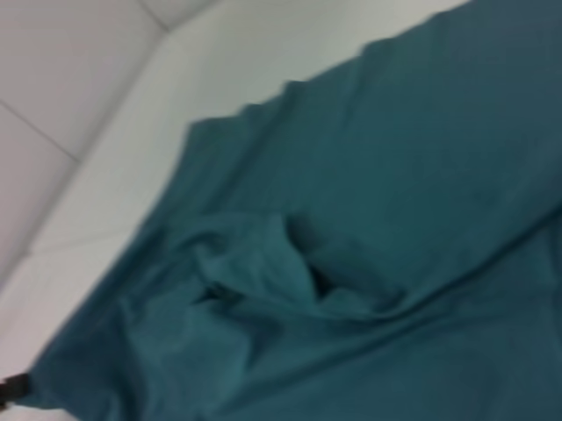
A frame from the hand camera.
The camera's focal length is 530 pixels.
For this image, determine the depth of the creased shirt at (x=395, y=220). approximately 39.5 cm
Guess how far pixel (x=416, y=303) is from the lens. approximately 33.7 cm
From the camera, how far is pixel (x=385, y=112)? approximately 48.5 cm
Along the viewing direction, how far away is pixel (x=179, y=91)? approximately 87.5 cm
